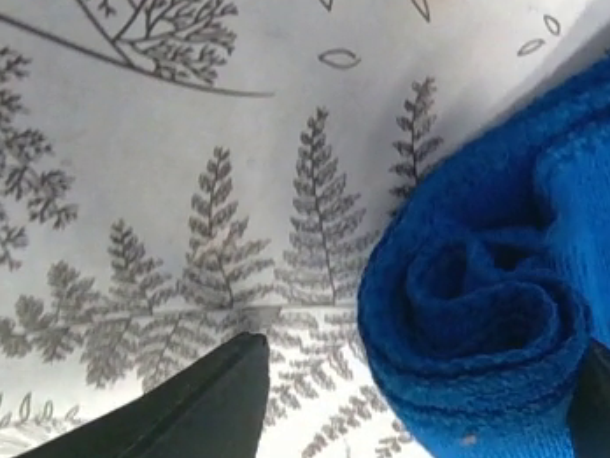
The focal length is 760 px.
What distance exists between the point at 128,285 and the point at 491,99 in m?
0.074

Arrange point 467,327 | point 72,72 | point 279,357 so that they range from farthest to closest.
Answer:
point 279,357
point 467,327
point 72,72

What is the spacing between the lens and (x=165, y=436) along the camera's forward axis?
97 mm

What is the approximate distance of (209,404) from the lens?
114mm

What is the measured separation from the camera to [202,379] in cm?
11.9

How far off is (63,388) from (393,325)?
63 millimetres

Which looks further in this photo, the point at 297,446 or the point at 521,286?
the point at 297,446

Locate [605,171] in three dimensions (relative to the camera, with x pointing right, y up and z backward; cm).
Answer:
(5.7, 1.1, -13.6)

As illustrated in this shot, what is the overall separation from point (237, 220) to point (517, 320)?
0.054m

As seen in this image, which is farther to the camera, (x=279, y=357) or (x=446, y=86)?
(x=279, y=357)

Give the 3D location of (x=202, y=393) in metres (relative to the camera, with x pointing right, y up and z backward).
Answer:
(-0.014, -0.024, -0.113)

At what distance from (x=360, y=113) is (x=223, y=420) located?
0.184 ft

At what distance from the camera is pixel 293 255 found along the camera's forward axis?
146mm

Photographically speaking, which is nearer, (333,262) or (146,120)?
(146,120)

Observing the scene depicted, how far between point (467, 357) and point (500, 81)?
0.051m

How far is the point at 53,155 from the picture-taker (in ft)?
0.398

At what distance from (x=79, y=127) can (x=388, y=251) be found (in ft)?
0.192

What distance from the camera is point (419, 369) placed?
0.134 meters

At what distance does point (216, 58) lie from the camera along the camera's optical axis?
0.391 feet

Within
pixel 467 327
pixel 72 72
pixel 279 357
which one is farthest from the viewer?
pixel 279 357

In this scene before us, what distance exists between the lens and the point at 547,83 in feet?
0.457

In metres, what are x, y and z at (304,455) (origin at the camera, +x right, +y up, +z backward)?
(0.000, -0.055, -0.183)

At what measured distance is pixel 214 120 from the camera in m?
0.125
